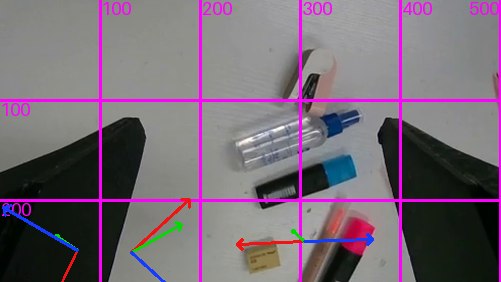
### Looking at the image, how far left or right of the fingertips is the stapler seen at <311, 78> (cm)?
4.0 to the right

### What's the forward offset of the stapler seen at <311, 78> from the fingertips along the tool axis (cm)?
17.1

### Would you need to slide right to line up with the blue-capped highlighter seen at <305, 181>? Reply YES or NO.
YES

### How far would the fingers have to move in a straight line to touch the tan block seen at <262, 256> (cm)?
30.0

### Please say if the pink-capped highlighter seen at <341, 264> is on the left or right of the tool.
right

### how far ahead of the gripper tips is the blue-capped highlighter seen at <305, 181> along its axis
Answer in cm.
9.6

